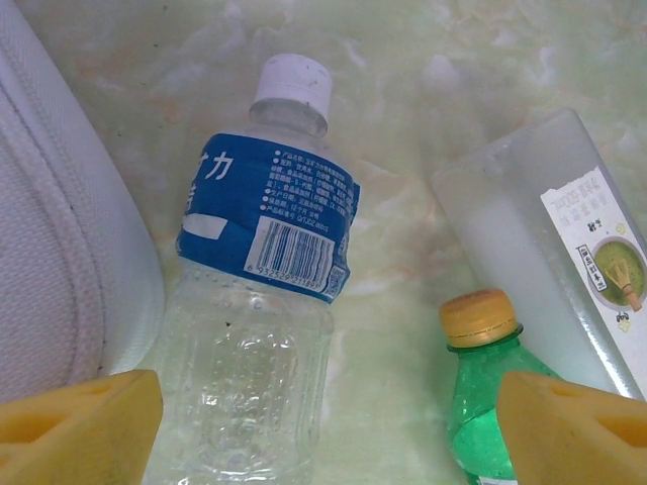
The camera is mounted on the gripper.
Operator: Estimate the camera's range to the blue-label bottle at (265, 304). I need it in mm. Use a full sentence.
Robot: Along the camera's viewing axis, the blue-label bottle at (265, 304) is 124 mm out.
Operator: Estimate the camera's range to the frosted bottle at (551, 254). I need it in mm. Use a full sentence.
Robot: Along the camera's viewing axis, the frosted bottle at (551, 254) is 157 mm out.
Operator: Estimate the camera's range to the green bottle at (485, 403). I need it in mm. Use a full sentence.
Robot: Along the camera's viewing axis, the green bottle at (485, 403) is 156 mm out.
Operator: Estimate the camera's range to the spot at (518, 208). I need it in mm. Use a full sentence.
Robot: Along the camera's viewing axis, the spot at (518, 208) is 163 mm out.
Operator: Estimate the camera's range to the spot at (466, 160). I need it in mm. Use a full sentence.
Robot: Along the camera's viewing axis, the spot at (466, 160) is 183 mm out.
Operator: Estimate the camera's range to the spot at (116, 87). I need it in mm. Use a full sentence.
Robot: Along the camera's viewing axis, the spot at (116, 87) is 182 mm out.
